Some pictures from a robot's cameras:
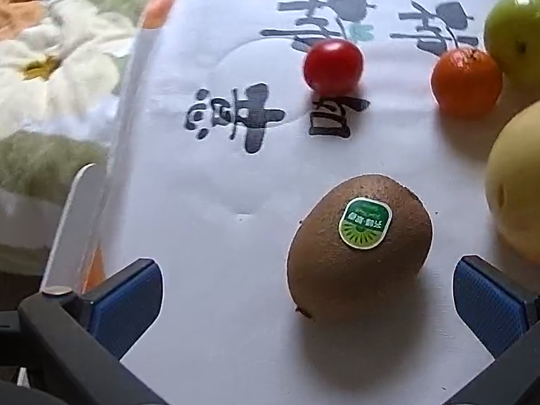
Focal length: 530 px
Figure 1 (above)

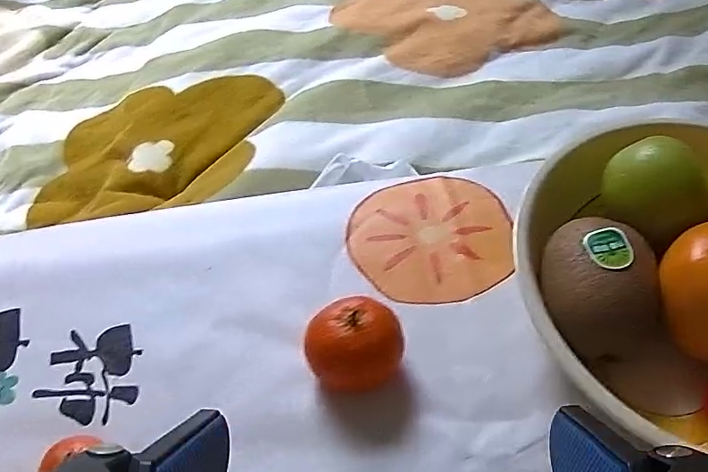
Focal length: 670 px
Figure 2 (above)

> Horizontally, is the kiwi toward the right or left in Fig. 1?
right
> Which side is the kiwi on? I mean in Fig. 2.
right
